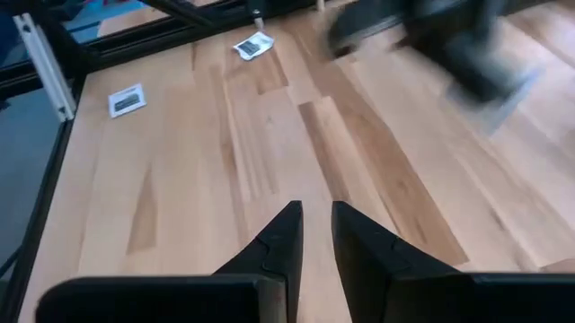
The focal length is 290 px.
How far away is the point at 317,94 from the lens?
369 millimetres

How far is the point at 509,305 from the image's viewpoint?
0.036 meters

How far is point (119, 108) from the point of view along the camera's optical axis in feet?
1.371

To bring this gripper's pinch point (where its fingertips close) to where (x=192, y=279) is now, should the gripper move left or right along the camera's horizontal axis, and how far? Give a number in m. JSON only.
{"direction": "left", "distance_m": 0.023}

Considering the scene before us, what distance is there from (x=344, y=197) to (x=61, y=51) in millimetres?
480

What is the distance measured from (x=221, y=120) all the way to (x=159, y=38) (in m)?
0.229

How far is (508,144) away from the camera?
0.939 ft

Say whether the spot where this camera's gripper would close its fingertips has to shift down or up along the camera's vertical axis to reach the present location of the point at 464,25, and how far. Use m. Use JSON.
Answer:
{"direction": "up", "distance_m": 0.110}

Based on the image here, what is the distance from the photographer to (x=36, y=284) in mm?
284

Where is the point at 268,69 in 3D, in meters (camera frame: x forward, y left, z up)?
(0.414, 0.034, 0.132)

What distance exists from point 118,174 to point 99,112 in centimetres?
13.5

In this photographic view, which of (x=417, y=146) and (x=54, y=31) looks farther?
(x=54, y=31)

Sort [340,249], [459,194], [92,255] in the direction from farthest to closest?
[92,255] → [459,194] → [340,249]

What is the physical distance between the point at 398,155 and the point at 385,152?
13 millimetres

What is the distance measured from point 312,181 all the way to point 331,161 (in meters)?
0.032

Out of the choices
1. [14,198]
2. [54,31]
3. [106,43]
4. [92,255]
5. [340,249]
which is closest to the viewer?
[340,249]

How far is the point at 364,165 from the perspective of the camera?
30.0 centimetres

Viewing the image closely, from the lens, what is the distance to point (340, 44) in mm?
175

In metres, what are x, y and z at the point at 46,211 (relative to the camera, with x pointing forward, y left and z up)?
(0.334, 0.285, -0.057)

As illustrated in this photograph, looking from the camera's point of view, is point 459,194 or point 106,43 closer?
point 459,194

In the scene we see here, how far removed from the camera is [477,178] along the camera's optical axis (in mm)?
272

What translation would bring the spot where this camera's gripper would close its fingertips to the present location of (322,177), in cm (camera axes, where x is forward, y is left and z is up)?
(19.1, -2.0, 0.3)

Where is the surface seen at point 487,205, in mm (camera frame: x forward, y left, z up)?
(256, -172, -39)

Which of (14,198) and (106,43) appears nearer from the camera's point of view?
(14,198)

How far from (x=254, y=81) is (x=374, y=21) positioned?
25.0cm

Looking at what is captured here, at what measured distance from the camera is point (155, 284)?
3.5 centimetres

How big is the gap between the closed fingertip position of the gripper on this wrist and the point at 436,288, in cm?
6.8
